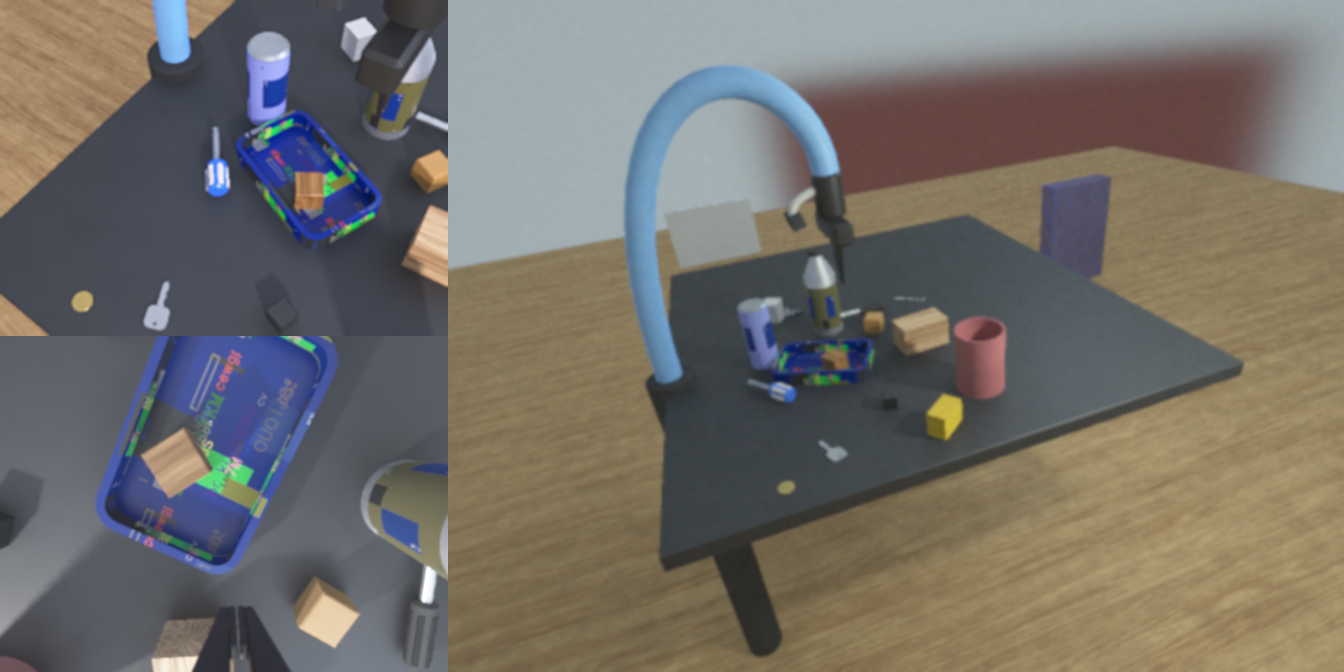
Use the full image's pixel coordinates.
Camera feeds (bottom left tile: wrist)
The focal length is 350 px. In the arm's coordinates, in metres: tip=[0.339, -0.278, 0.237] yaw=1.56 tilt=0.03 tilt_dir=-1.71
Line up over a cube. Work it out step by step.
Cube: pixel (178, 462)
Going straight down, the gripper lands at: (235, 521)
Offset right in the image: about -0.040 m
Offset up in the image: about 0.049 m
Image right, in the arm's axes = (cos(yaw), sin(yaw)) = (cos(1.56), sin(1.56)) = (0.011, 1.000)
Image up, in the arm's axes = (-sin(yaw), cos(yaw)) = (-1.000, 0.011)
Move = offset right * image right + offset up * image up = -0.040 * (0.011, 1.000) + 0.049 * (-1.000, 0.011) = (-0.049, -0.039) m
New position = tip + move = (0.339, -0.278) + (-0.049, -0.039) = (0.290, -0.317) m
Length of the move = sqrt((-0.049)^2 + (-0.039)^2) = 0.063 m
Lined up to begin with (within 0.02 m)? 0.063 >= 0.02, so no
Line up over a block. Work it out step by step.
Block: pixel (325, 612)
Going straight down, the gripper lands at: (235, 521)
Offset right in the image: about 0.067 m
Offset up in the image: about -0.064 m
Image right, in the arm's axes = (cos(yaw), sin(yaw)) = (cos(1.56), sin(1.56)) = (0.011, 1.000)
Image up, in the arm's axes = (-sin(yaw), cos(yaw)) = (-1.000, 0.011)
Move = offset right * image right + offset up * image up = 0.067 * (0.011, 1.000) + (-0.064) * (-1.000, 0.011) = (0.065, 0.066) m
New position = tip + move = (0.339, -0.278) + (0.065, 0.066) = (0.404, -0.212) m
Length of the move = sqrt(0.065^2 + 0.066^2) = 0.093 m
Lined up to begin with (within 0.02 m)? 0.093 >= 0.02, so no
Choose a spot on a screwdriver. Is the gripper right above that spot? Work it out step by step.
Screwdriver: pixel (422, 624)
Going straight down, the gripper lands at: (235, 521)
Offset right in the image: about 0.150 m
Offset up in the image: about -0.082 m
Image right, in the arm's axes = (cos(yaw), sin(yaw)) = (cos(1.56), sin(1.56)) = (0.011, 1.000)
Image up, in the arm's axes = (-sin(yaw), cos(yaw)) = (-1.000, 0.011)
Move = offset right * image right + offset up * image up = 0.150 * (0.011, 1.000) + (-0.082) * (-1.000, 0.011) = (0.084, 0.149) m
New position = tip + move = (0.339, -0.278) + (0.084, 0.149) = (0.423, -0.129) m
Length of the move = sqrt(0.084^2 + 0.149^2) = 0.171 m
Lined up (within 0.02 m)? 0.171 >= 0.02, so no
